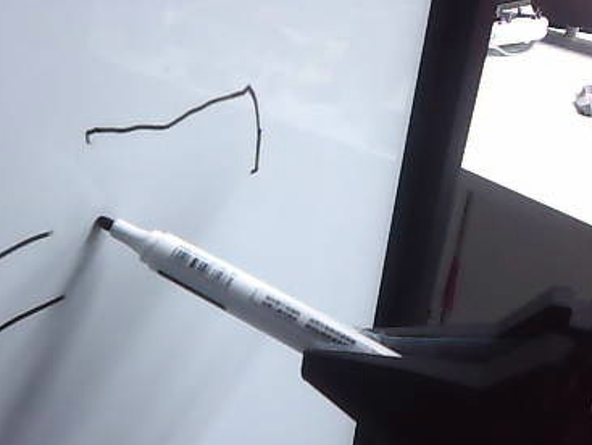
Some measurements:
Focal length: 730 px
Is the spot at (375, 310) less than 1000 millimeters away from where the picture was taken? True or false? True
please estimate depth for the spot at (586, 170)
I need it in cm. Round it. Around 96 centimeters
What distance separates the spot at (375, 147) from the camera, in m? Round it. Around 0.38 meters
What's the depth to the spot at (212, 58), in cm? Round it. Around 28 centimeters
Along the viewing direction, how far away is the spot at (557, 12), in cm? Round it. Around 158 centimeters
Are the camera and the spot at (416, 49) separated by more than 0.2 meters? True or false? True
